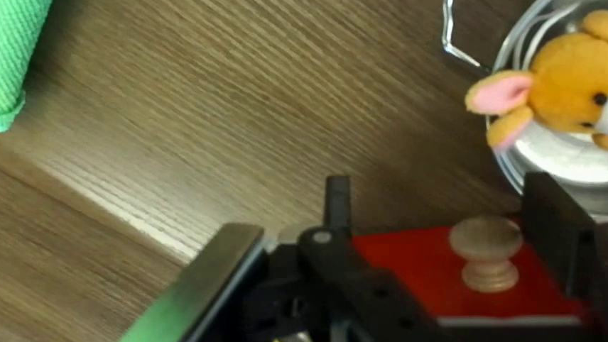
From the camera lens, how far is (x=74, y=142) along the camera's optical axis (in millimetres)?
255

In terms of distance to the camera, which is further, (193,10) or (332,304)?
(193,10)

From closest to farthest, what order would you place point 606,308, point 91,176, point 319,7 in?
point 606,308 < point 319,7 < point 91,176

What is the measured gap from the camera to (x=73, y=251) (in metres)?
0.280

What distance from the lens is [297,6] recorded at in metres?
0.210

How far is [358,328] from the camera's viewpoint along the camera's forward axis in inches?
3.53

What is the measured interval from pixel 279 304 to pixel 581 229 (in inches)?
3.00

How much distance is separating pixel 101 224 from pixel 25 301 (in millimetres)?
72

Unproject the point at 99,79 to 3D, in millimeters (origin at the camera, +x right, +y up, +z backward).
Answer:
(-90, 41, -240)

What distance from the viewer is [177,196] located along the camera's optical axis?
0.839 ft

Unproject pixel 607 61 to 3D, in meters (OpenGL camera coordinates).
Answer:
(0.103, 0.037, -0.166)

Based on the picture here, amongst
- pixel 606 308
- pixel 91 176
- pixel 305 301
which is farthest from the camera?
pixel 91 176

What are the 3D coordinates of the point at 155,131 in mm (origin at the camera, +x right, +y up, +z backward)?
(-67, 18, -245)

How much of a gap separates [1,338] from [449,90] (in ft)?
0.917

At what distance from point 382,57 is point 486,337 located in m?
0.142

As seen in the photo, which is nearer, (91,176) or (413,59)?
(413,59)

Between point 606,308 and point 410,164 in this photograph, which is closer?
point 606,308

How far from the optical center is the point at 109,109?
0.803 feet

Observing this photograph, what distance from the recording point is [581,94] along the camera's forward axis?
170 millimetres

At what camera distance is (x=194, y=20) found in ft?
0.724

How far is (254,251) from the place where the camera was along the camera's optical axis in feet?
0.387

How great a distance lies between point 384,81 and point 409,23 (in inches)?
1.01

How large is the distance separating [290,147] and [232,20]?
0.195 ft
